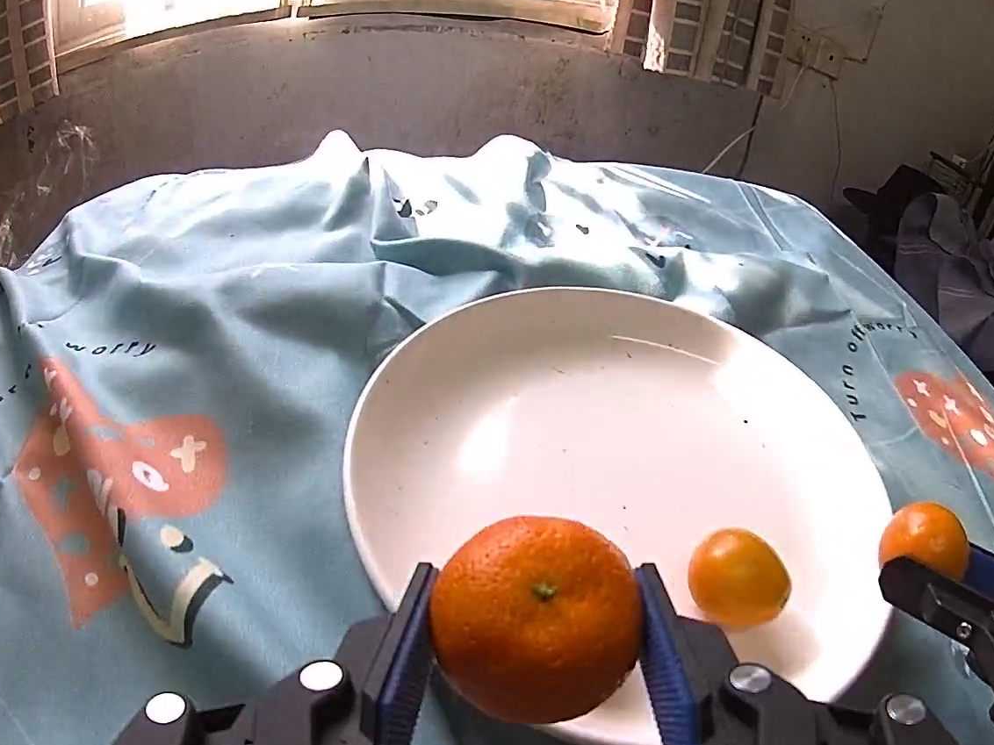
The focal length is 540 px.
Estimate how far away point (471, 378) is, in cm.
26.9
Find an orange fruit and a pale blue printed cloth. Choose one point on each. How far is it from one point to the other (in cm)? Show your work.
Orange fruit: at (536, 607), depth ≈ 9.3 cm
Pale blue printed cloth: at (155, 385), depth ≈ 22.1 cm
Difference across the image ≈ 19.7 cm
Depth difference = 22.1 - 9.3 = 12.8 cm
Straight-line distance = √(difference across the image² + depth difference²) = √(19.7² + 12.8²) = 23.5 cm
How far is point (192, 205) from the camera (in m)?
0.382
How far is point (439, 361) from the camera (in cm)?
26.1
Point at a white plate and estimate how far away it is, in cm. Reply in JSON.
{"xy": [633, 417], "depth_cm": 27.8}
